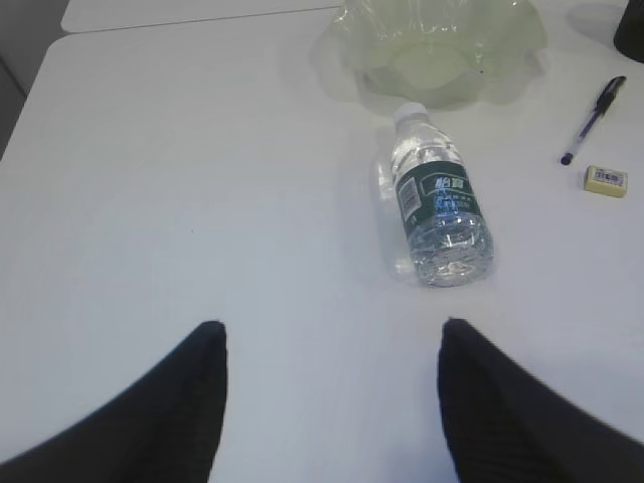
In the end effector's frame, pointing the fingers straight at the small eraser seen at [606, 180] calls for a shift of 24cm right and 5cm down.
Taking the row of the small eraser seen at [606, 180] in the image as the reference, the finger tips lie below it.
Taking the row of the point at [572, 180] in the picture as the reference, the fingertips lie below it.
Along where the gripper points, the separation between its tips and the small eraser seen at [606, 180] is 32cm.
